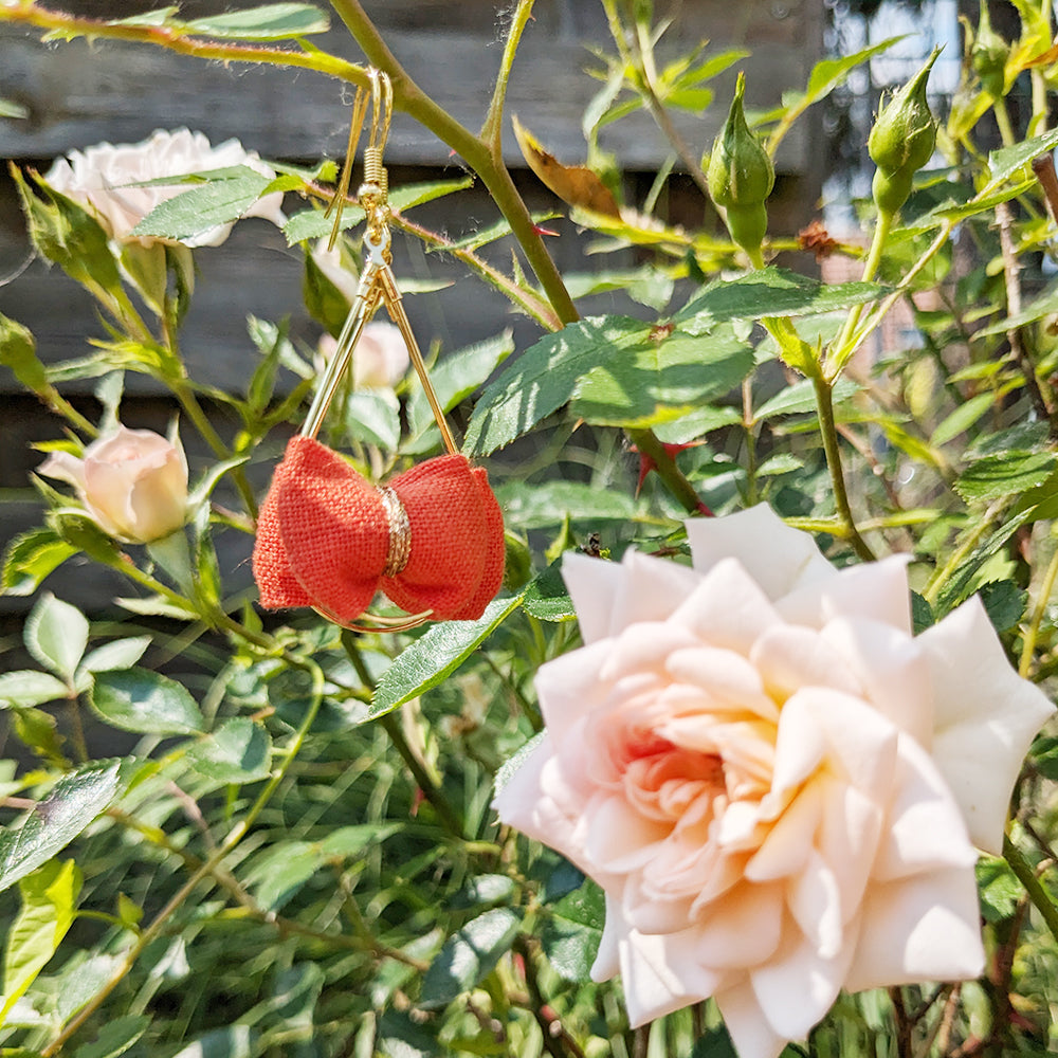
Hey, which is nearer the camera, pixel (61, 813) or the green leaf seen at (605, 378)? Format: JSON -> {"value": "green leaf seen at (605, 378)"}
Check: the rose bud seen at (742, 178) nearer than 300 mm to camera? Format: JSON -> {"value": true}
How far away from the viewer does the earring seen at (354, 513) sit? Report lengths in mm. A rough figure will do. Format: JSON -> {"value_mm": 170}
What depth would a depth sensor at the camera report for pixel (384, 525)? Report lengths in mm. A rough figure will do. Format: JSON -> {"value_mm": 172}
